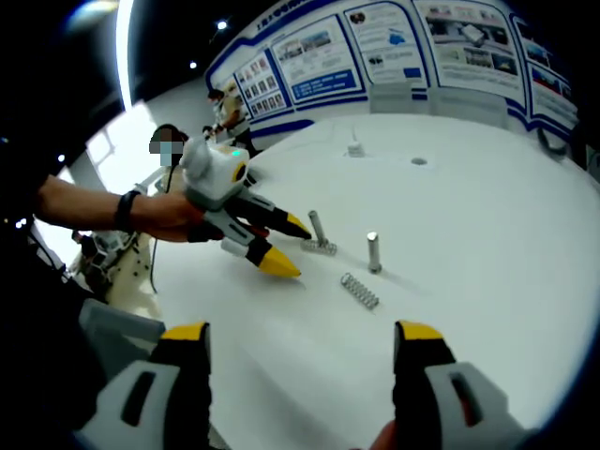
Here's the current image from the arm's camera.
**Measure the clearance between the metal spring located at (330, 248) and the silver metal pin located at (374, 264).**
approx. 5.8 cm

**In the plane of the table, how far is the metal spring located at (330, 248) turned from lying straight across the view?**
approx. 28°

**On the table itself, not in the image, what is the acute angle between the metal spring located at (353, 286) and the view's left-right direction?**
approx. 58°

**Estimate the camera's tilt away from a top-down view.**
approx. 54°

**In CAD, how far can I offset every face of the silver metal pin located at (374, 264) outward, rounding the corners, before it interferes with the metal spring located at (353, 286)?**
approx. 2.1 cm

